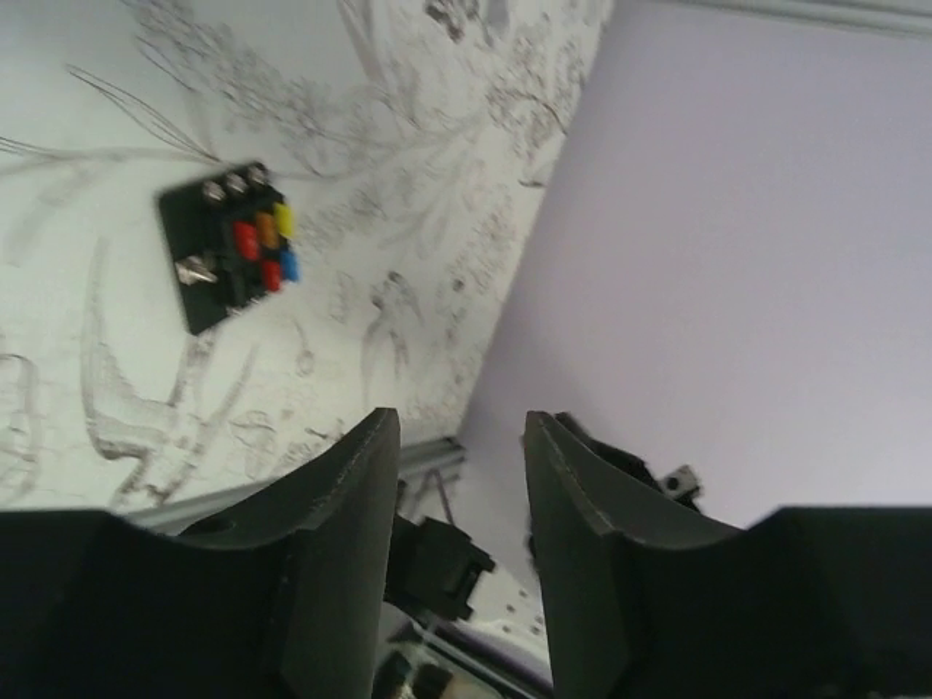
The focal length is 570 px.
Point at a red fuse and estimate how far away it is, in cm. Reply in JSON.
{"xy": [248, 239], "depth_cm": 30.5}
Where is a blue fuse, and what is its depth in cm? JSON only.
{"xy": [289, 261], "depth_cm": 34.4}
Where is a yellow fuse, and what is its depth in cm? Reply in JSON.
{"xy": [283, 211], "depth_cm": 32.5}
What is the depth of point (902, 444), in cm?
62.6
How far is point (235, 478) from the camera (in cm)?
41.4
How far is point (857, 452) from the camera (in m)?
0.64
